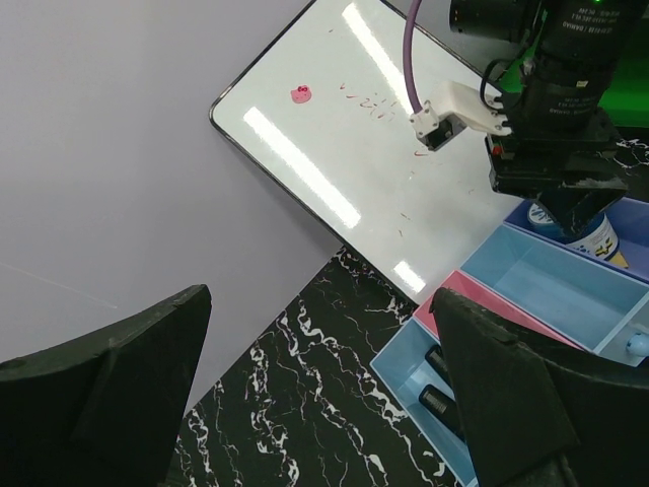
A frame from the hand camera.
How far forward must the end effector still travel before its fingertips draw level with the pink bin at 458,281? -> 184 mm.
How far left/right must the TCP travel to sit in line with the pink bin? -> Right 154 mm.
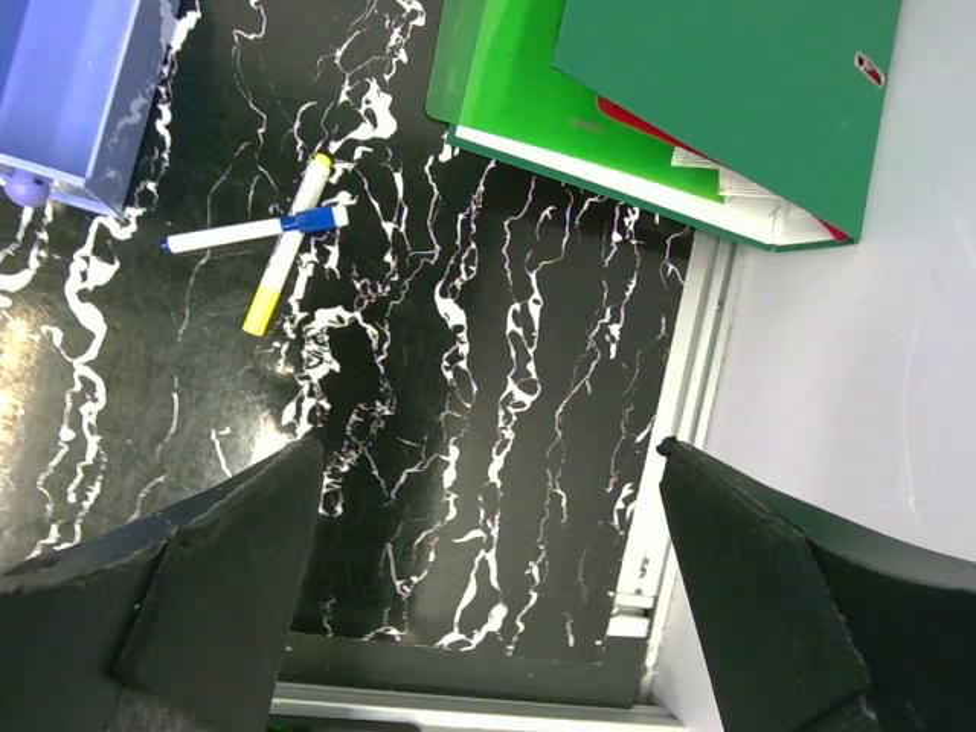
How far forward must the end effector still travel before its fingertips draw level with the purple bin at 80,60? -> 281 mm.
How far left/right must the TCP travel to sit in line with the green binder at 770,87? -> Right 176 mm.
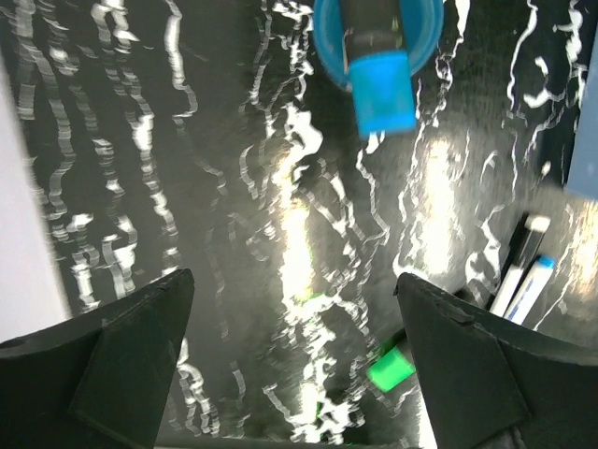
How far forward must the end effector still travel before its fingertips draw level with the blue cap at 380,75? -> 74 mm.
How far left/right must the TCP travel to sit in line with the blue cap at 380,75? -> Right 37 mm.
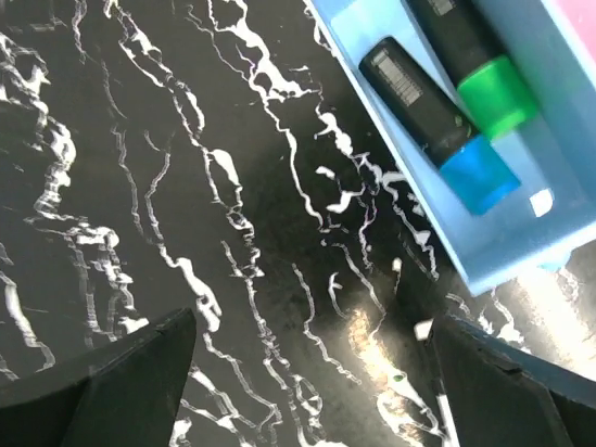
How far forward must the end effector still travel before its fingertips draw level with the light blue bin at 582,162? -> 78 mm.
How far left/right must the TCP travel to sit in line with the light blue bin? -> Right 121 mm.
